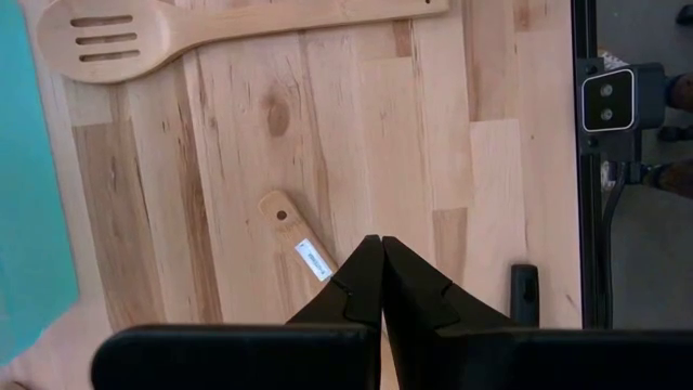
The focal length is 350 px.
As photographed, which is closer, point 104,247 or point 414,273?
point 414,273

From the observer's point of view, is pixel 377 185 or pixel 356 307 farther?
pixel 377 185

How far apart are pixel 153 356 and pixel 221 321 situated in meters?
0.281

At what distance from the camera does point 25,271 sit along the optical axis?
26.9 cm

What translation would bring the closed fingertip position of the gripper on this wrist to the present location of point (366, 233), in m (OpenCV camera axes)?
(0.005, 0.011, 0.183)

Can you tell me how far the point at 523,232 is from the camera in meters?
0.306

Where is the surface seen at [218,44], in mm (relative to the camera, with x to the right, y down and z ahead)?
(-100, -117, 266)

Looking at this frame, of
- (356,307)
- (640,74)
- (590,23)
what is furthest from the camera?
(590,23)

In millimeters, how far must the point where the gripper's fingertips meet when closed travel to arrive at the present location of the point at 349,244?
184

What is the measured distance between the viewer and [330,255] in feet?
0.953

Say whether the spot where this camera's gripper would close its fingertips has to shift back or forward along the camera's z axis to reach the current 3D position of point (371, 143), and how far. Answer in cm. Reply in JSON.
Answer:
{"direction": "forward", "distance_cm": 17.6}

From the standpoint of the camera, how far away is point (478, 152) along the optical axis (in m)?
0.294

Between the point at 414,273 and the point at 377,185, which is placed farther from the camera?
the point at 377,185

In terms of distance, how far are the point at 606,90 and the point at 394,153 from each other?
16.8cm

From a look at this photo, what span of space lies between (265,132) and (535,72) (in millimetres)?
229

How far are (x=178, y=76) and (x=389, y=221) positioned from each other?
0.658ft

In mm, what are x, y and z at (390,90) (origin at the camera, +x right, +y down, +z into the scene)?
(33, -86, 282)

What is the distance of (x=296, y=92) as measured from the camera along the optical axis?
0.903 feet

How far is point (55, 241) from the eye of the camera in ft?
0.883

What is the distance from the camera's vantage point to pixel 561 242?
0.311 metres

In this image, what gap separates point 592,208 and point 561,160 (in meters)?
0.051

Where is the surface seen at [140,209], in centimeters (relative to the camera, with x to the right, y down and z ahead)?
(-16.4, 0.9, 27.3)

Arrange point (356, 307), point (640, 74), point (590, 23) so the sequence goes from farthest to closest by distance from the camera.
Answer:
point (590, 23)
point (640, 74)
point (356, 307)

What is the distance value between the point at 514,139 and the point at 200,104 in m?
0.258

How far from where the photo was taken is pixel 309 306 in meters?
0.065

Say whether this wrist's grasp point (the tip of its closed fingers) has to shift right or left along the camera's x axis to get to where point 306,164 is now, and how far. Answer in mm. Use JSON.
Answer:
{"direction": "left", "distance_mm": 44}

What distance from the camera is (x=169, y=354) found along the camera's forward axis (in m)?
0.035
